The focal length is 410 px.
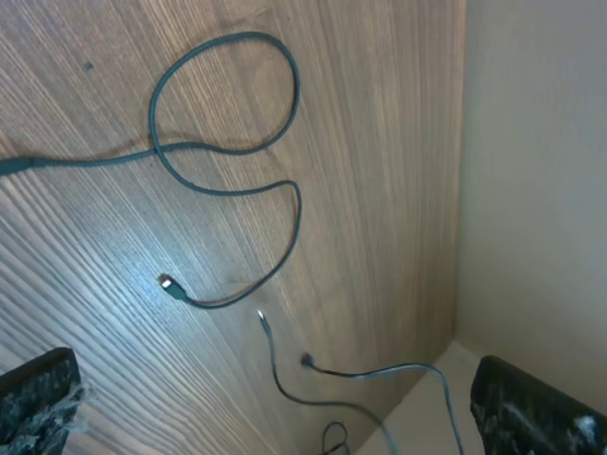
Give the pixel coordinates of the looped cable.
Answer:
[278,387]

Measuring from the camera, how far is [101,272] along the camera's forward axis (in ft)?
1.082

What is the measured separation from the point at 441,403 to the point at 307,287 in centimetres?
66.6

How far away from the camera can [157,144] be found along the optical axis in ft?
1.040

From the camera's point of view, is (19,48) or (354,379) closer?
(19,48)

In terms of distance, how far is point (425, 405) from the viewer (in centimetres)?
100.6

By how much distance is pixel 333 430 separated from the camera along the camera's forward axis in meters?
0.797

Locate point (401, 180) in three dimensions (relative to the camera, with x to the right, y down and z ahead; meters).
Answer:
(0.136, -0.066, 0.579)

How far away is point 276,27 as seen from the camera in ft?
1.139

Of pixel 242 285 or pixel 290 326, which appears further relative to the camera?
pixel 290 326

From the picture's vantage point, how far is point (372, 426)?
0.938 meters

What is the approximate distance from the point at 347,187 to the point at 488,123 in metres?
0.255

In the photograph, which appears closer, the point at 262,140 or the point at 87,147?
the point at 87,147

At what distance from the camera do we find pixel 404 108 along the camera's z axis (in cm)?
51.5

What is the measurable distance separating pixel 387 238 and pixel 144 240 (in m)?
0.381

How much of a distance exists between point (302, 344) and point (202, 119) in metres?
0.370

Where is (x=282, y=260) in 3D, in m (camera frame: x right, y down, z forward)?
(-0.025, 0.039, 0.480)

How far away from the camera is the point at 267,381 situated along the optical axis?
22.34 inches
